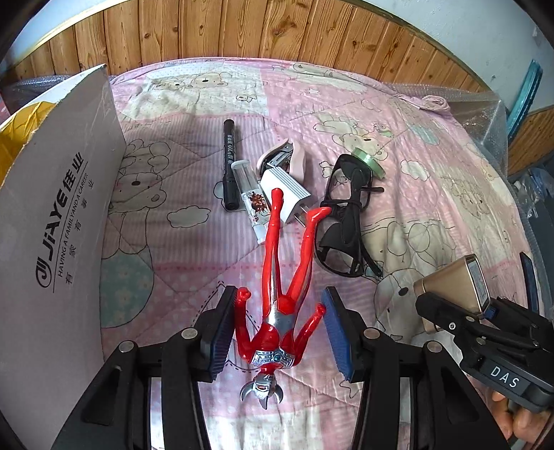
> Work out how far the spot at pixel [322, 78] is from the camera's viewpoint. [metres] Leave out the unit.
0.416
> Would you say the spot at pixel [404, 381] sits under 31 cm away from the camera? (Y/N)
Y.
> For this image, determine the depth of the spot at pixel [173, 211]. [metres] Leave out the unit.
0.186
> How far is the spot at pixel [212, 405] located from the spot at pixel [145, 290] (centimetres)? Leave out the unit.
10.1
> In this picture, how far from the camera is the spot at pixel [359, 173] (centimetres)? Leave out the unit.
21.6
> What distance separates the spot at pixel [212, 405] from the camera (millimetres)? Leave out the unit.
110
